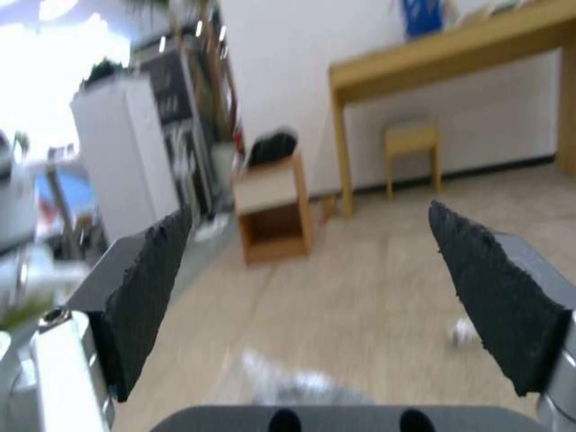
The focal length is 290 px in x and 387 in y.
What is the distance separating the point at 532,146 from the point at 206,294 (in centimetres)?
225.3

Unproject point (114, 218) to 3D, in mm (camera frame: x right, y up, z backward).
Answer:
(-1298, -16, -2178)

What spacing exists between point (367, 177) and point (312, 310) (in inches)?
51.72

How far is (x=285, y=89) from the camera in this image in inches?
93.82

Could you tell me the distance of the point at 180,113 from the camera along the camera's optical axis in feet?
9.931

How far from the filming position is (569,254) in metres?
1.159

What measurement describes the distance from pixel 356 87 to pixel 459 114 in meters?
0.758

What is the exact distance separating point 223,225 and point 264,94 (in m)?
0.913

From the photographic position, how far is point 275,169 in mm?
1589

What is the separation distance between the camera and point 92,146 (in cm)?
207.2

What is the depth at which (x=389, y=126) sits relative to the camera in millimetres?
2055

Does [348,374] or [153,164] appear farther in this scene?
[153,164]

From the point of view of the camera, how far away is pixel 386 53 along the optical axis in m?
1.773

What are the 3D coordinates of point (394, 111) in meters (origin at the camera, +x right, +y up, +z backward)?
(0.800, 0.584, -2.194)

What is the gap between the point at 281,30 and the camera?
2286 millimetres

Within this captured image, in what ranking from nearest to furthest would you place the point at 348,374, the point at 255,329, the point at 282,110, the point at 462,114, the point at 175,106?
the point at 348,374
the point at 255,329
the point at 462,114
the point at 282,110
the point at 175,106

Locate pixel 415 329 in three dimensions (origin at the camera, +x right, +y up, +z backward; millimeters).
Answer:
(455, -305, -1038)

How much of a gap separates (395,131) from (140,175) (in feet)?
5.855

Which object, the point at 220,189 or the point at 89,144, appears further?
the point at 220,189

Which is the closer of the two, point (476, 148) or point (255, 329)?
point (255, 329)

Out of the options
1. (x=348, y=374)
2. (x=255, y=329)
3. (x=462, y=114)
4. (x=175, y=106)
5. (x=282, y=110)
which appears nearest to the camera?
(x=348, y=374)

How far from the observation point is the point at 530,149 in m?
1.974

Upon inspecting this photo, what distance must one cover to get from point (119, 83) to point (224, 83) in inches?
50.32
